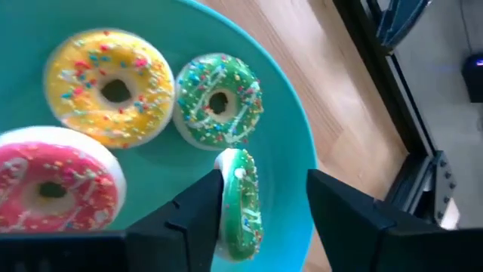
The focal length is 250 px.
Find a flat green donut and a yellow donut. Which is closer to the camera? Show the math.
Flat green donut: at (219, 102), depth ≈ 12.7 cm
Yellow donut: at (109, 86), depth ≈ 10.1 cm
Compare the depths: 10.1 < 12.7
Answer: yellow donut
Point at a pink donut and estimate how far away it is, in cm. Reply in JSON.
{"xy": [53, 193], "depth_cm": 8.3}
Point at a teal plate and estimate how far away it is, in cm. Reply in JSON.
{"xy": [30, 30], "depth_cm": 8.3}
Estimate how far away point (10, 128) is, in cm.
9.0
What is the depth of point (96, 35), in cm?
9.0
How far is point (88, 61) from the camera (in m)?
0.090
